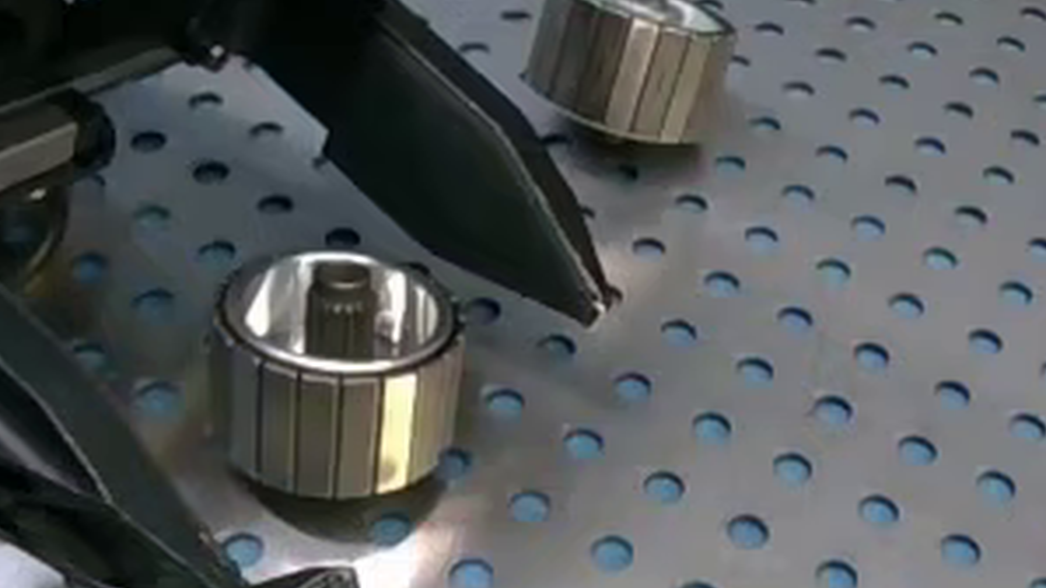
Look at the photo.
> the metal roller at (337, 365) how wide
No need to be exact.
4 cm
